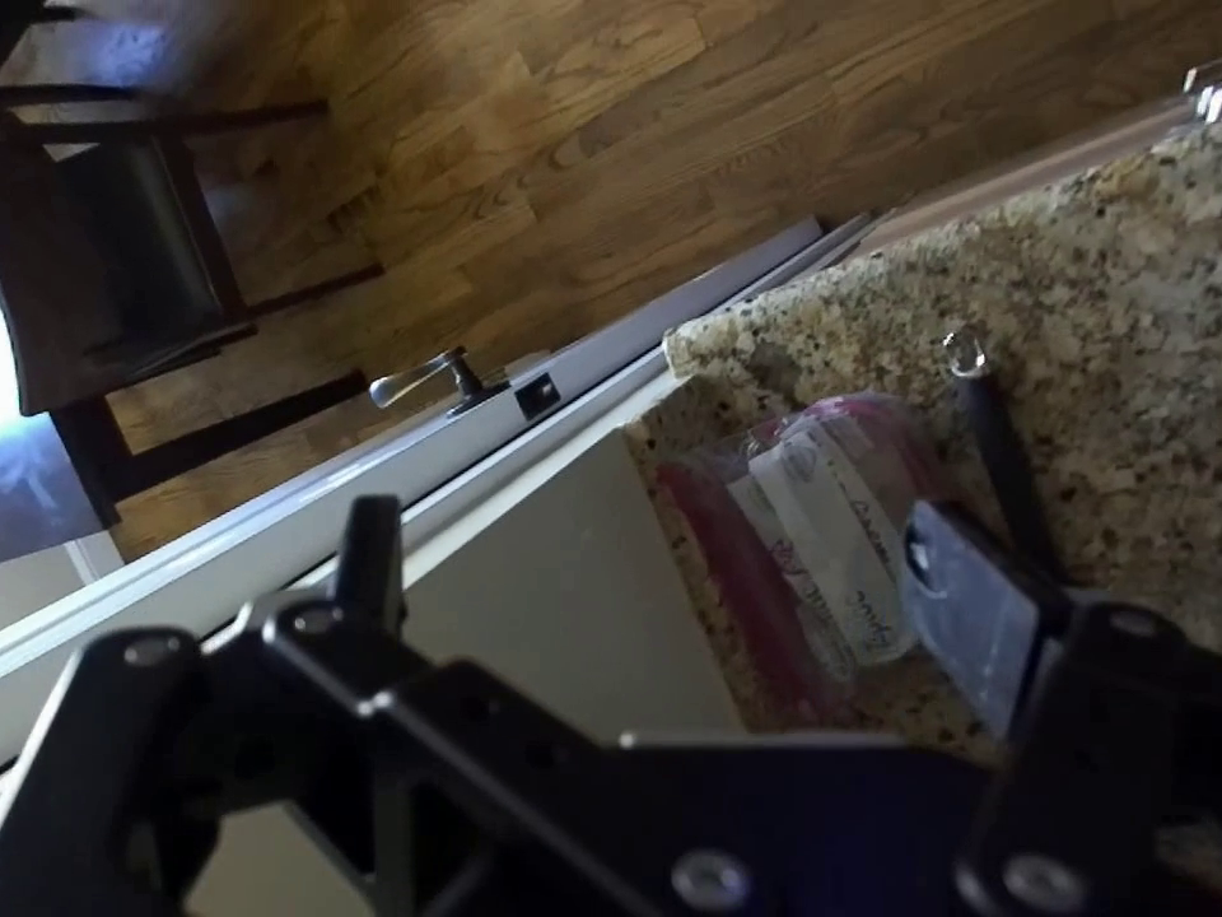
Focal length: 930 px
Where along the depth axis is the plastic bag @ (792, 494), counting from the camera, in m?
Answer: around 0.595 metres
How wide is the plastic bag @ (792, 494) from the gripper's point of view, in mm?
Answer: around 163 millimetres
